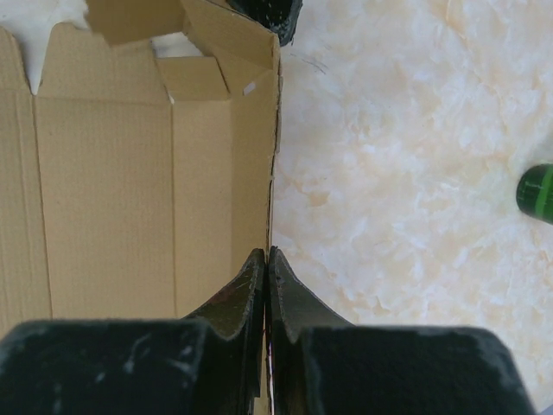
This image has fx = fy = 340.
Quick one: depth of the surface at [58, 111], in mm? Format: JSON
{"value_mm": 229}
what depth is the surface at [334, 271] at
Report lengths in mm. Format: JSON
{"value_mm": 326}
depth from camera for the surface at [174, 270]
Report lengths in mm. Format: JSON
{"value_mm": 271}
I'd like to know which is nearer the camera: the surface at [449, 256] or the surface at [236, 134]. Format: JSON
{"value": "surface at [236, 134]"}
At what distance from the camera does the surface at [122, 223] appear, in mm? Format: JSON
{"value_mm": 252}
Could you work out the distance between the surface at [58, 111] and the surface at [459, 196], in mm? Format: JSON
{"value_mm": 366}
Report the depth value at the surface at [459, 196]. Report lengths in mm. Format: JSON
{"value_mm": 351}
